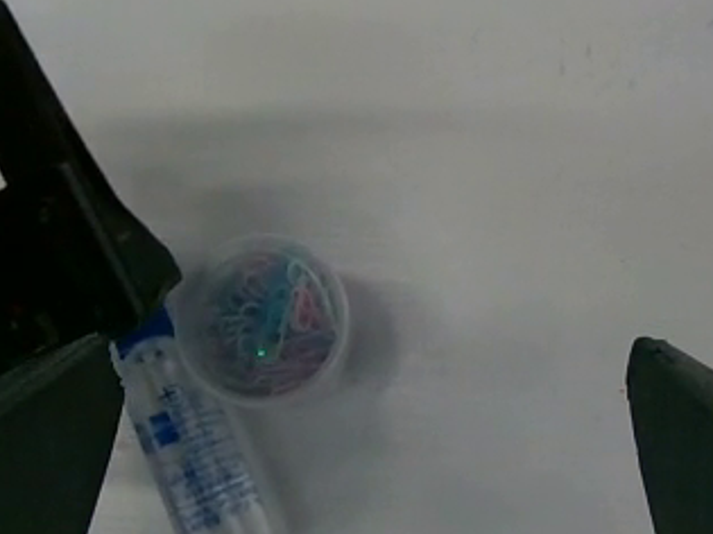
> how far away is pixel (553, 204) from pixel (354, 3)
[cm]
12.5 centimeters
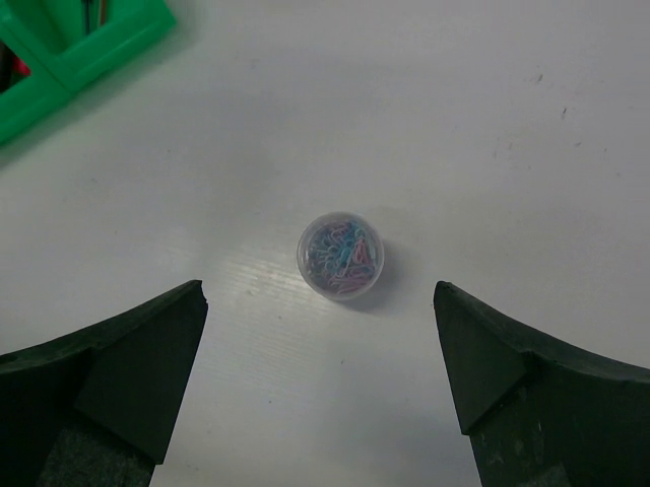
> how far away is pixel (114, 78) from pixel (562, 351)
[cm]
45.3 centimeters
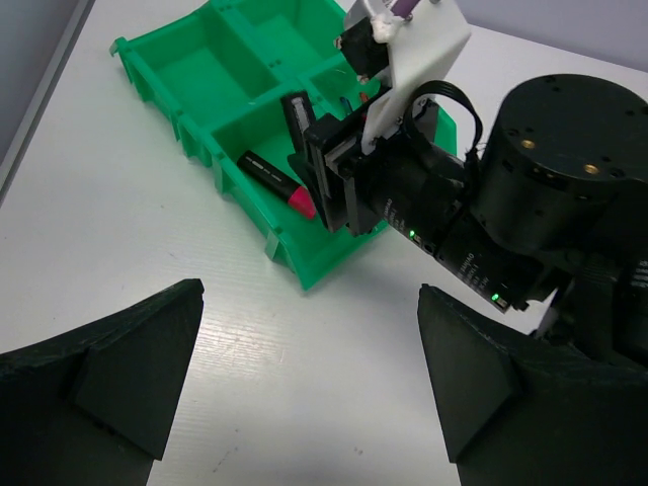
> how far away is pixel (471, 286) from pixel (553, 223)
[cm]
6.8 centimeters
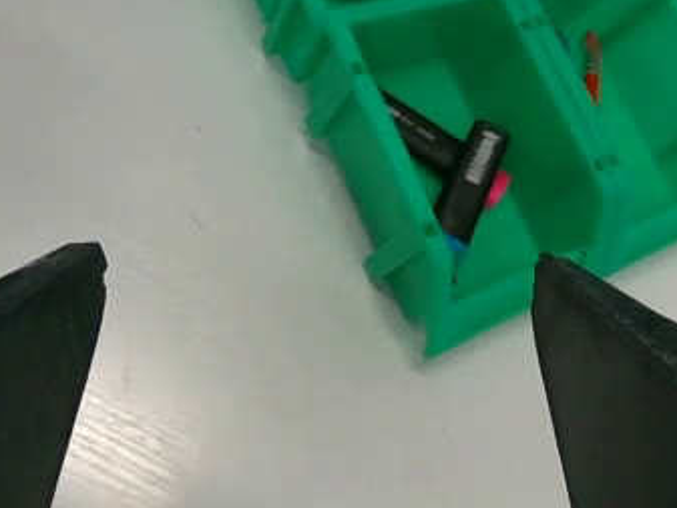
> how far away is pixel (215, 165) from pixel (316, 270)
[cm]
8.1 centimeters
